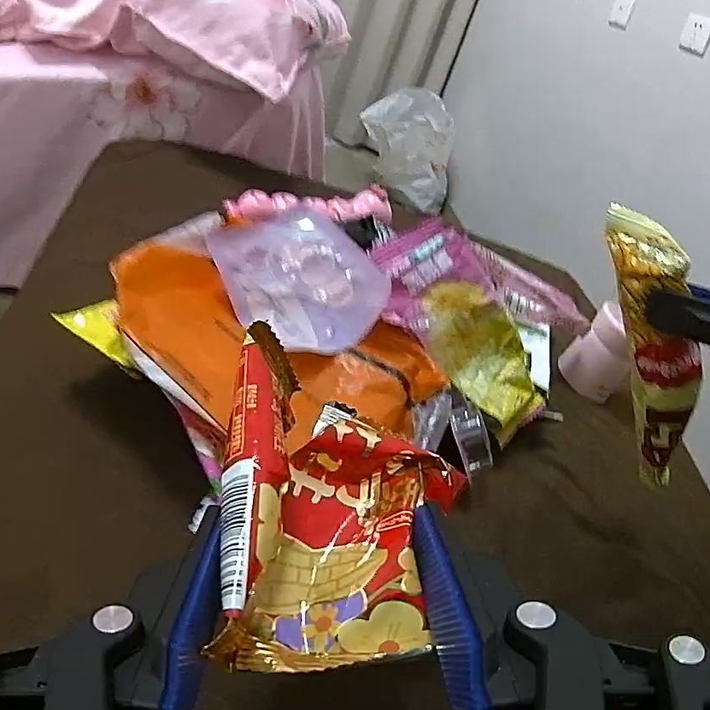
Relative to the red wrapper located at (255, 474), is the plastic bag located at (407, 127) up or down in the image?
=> Up.
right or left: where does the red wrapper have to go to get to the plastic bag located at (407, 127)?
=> Right.
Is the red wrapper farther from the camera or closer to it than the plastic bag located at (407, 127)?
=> Closer.
